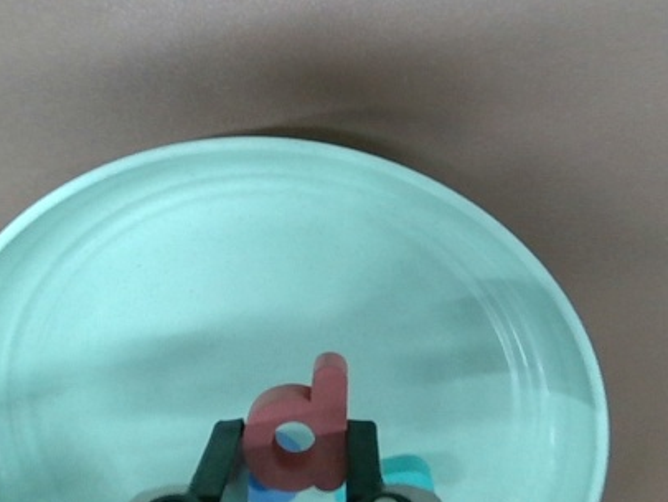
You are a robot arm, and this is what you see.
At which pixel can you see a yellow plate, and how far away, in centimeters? Not in view.
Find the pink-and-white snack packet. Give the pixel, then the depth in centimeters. No pink-and-white snack packet in this image.
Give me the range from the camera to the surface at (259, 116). 18 cm.
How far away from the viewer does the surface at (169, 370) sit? 20 cm.
